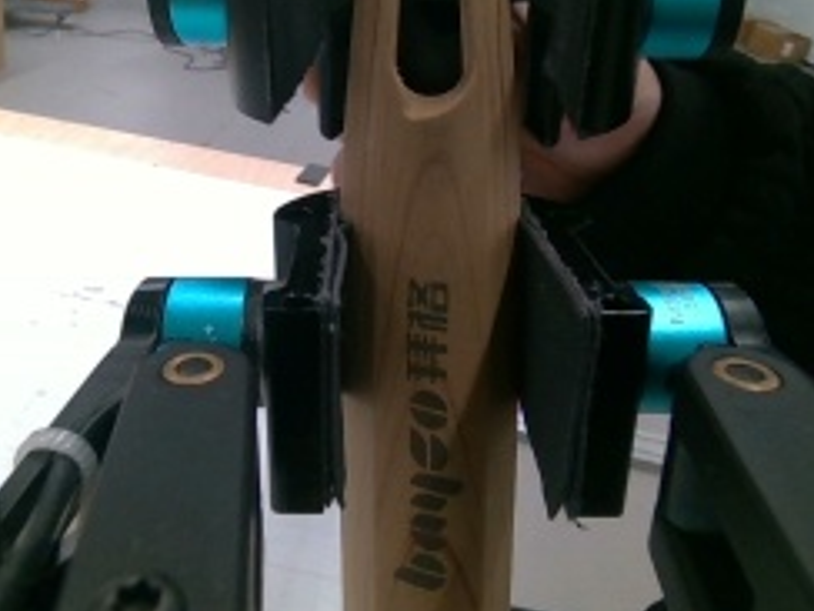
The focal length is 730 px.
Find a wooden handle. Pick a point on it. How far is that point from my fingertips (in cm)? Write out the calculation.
Where the fingertips would meet: at (415, 268), depth ≈ 11.4 cm
Wooden handle: at (428, 188), depth ≈ 7.9 cm
Ahead = object depth - fingertip depth = 7.9 - 11.4 = -3.5 cm
Right of the fingertips ≈ -0.1 cm
Down from the fingertips ≈ -1.1 cm
Straight-line distance = √(ahead² + right² + down²) = √((-3.5)² + (-0.1)² + (-1.1)²) = 3.7 cm
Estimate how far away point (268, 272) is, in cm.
45.8
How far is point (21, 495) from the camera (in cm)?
5.9
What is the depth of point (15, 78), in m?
2.718
